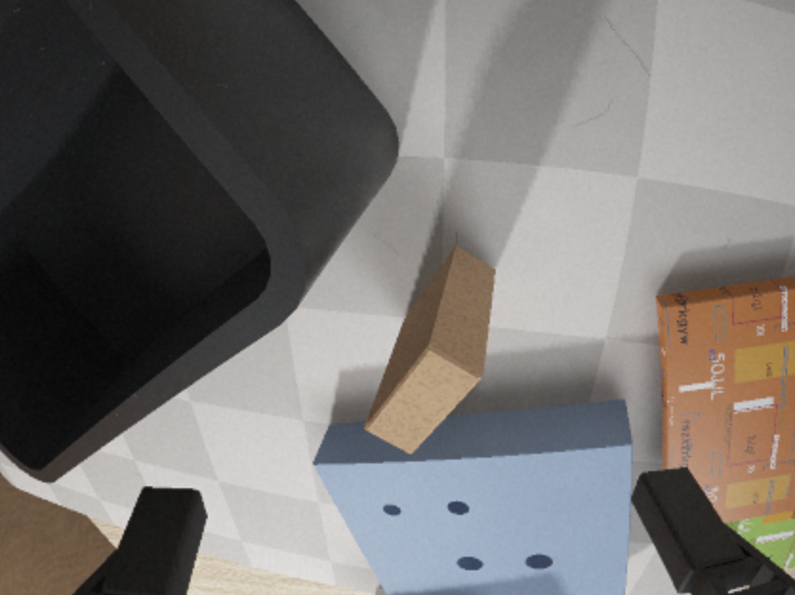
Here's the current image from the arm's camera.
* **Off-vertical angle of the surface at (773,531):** 90°
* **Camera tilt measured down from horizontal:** 57°
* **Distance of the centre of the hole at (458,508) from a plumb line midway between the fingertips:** 10.4 cm
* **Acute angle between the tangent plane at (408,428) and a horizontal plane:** 0°
